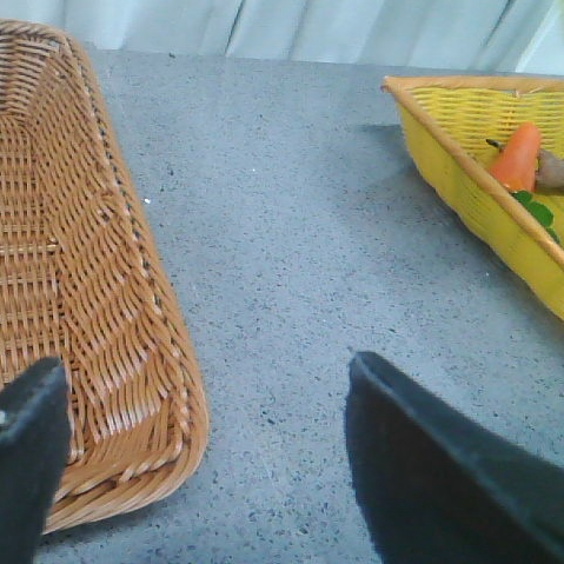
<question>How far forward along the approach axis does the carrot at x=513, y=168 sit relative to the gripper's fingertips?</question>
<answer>The forward offset of the carrot at x=513, y=168 from the gripper's fingertips along the gripper's pointing direction is 368 millimeters.</answer>
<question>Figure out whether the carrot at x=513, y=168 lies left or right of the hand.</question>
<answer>Aligning the TCP with the carrot at x=513, y=168 requires a shift to the right.</answer>
